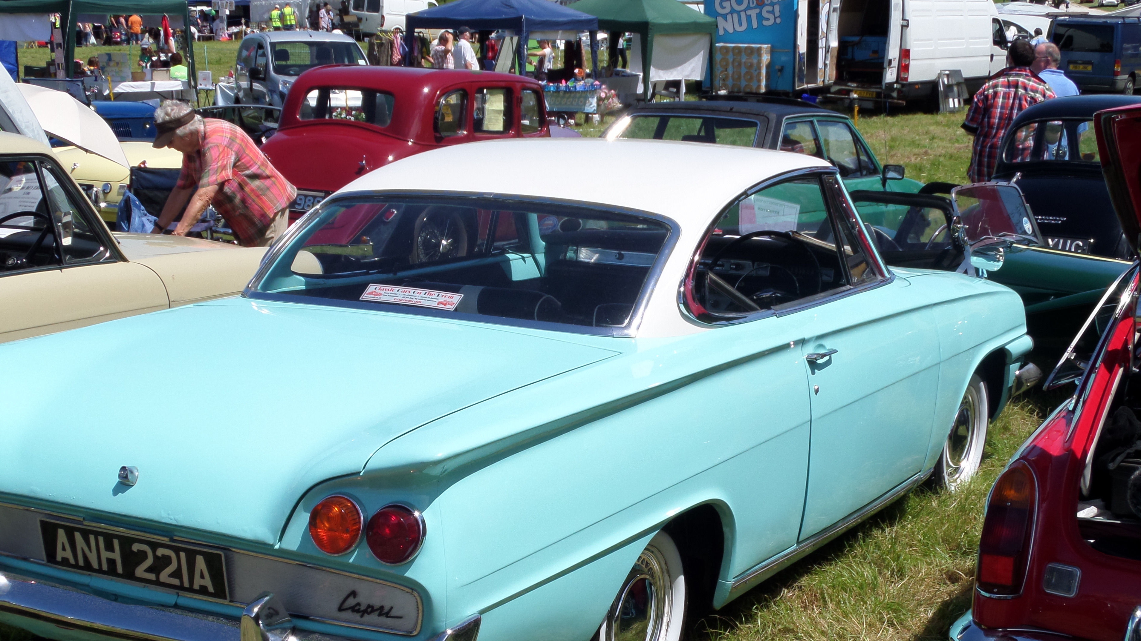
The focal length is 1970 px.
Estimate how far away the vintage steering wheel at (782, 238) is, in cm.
611.5
